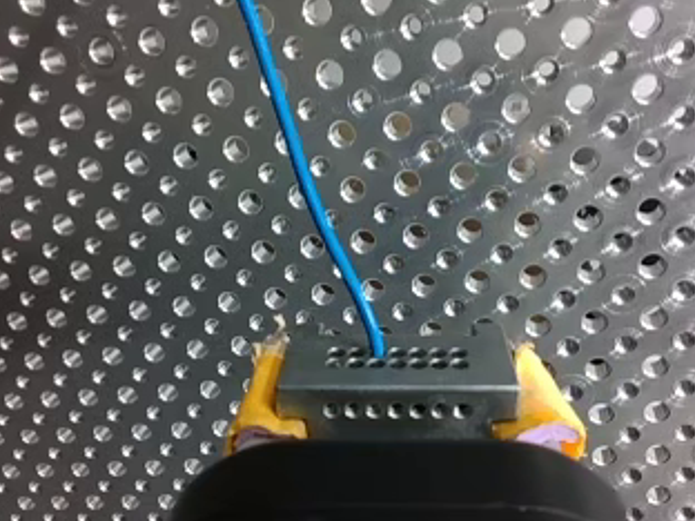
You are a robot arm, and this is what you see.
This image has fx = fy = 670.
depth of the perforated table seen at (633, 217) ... 22.3 cm.
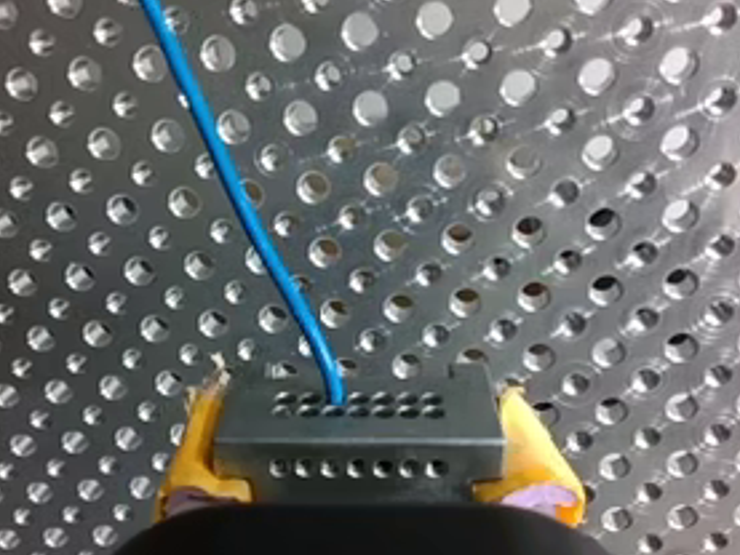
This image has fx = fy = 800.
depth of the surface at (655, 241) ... 22.9 cm.
